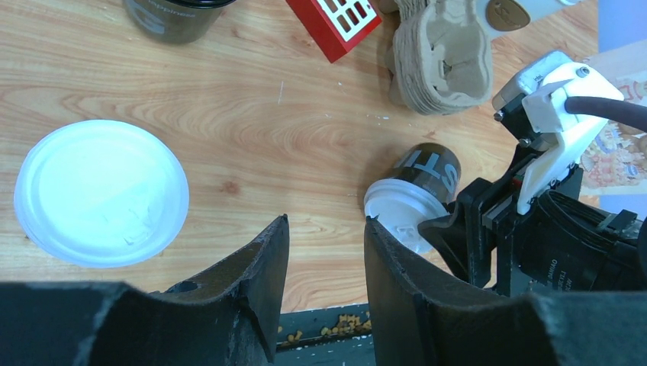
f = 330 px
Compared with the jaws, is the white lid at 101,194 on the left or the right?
left
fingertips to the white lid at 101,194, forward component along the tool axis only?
1.8 inches
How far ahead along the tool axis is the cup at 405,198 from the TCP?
4.0 inches
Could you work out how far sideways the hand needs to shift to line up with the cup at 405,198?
right: 2.8 inches
